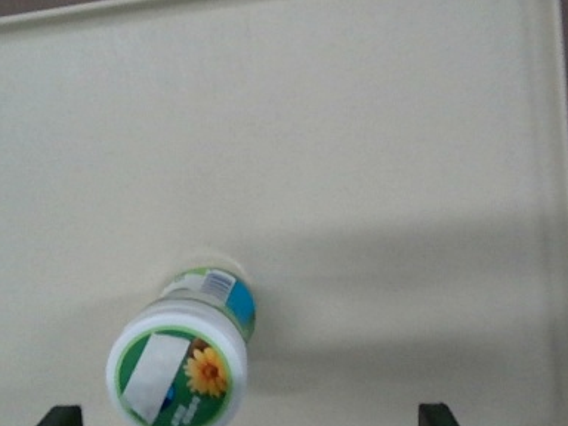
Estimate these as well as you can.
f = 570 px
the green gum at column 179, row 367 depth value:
22.3 centimetres
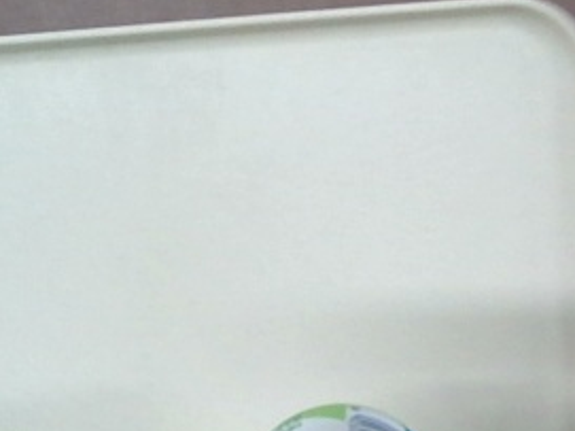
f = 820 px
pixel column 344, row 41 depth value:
32.9 centimetres
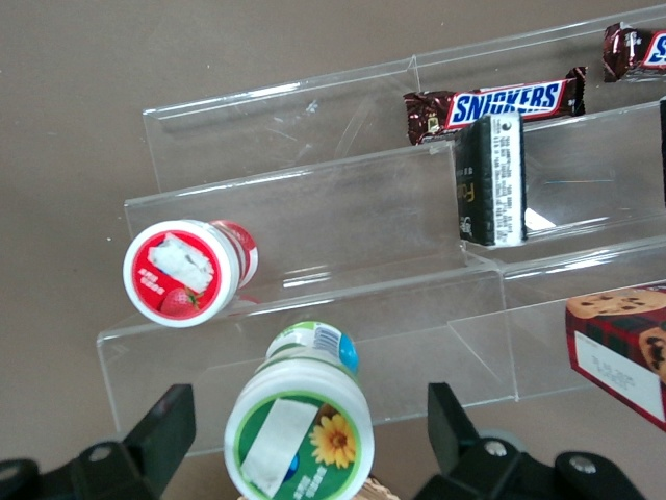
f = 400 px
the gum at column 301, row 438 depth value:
14.2 centimetres
